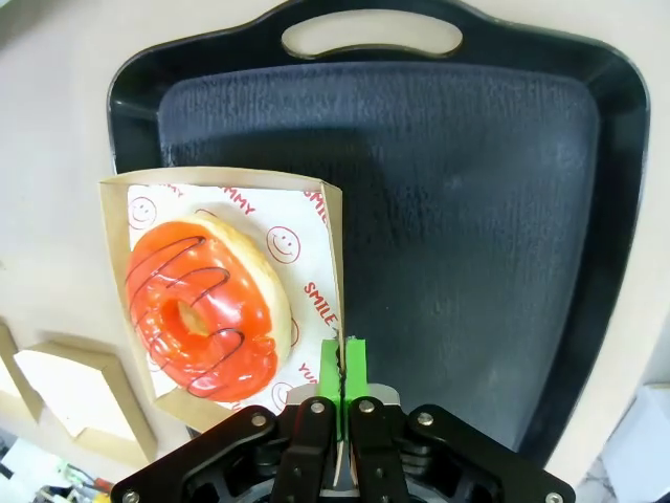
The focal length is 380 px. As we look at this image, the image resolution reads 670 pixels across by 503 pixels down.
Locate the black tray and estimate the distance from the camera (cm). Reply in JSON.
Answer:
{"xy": [471, 210], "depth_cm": 19.3}

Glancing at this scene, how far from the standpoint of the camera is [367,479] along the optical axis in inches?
2.84

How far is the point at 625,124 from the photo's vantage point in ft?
0.484

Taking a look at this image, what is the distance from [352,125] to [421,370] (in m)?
0.158

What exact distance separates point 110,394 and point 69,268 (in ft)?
0.369

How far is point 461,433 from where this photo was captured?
3.47 inches

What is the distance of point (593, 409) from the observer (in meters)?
0.247

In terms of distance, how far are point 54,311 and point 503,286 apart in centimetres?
36.1

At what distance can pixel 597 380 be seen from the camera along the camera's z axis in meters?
0.235

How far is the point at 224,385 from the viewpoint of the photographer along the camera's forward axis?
15.9cm

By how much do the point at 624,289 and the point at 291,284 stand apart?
0.701ft

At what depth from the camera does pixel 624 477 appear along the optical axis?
46.55 inches

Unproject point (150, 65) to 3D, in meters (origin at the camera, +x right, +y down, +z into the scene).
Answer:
(-0.100, -0.103, 0.165)

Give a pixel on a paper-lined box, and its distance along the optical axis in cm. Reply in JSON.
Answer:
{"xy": [225, 181], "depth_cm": 14.4}

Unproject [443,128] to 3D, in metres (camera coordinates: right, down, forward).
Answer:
(0.052, -0.066, 0.178)

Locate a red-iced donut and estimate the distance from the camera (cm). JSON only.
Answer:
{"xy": [204, 308], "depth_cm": 14.6}

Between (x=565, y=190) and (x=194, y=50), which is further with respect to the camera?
(x=565, y=190)

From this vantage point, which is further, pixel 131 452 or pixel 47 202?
pixel 131 452

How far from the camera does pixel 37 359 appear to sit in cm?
27.2

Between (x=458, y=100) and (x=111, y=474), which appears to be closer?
(x=458, y=100)
